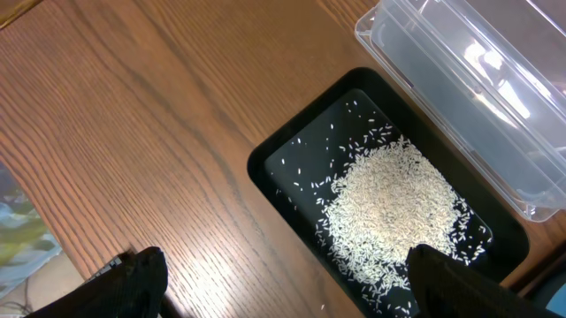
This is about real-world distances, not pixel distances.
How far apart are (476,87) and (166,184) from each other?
0.355m

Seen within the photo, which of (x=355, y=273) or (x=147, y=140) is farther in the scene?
(x=147, y=140)

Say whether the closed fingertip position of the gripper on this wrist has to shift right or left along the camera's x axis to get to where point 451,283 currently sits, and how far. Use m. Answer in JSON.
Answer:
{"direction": "right", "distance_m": 0.043}

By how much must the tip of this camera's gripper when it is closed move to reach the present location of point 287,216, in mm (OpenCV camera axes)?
(4, 34, 246)

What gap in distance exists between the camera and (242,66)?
37.2 cm

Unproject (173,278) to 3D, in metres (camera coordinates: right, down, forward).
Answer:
(-0.131, 0.140, 0.335)

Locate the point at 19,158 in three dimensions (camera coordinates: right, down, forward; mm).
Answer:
(-339, -2, 361)

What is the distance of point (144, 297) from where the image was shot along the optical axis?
8.2 cm

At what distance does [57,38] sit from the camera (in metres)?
0.385

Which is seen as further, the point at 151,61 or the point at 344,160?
the point at 151,61

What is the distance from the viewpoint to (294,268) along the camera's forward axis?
0.334 m

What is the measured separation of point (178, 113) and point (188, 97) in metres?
0.024

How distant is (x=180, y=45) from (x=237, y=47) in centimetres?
7.6

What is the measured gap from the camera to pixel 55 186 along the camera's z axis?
355 mm

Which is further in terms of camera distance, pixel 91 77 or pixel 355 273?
pixel 91 77

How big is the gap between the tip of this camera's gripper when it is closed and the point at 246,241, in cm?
25.7

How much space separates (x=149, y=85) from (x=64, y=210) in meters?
0.187

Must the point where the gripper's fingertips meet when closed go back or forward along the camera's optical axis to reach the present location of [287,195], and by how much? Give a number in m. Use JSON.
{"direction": "forward", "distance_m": 0.250}

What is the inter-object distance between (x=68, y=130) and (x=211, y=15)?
9.41 inches

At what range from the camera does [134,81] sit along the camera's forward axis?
0.372 m

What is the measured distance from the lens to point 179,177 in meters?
0.352

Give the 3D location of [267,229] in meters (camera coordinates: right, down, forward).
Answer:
(-0.021, 0.082, 0.341)

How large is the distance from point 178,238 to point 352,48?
0.324m

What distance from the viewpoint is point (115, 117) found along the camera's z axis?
1.202 ft

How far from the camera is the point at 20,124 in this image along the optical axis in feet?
1.208
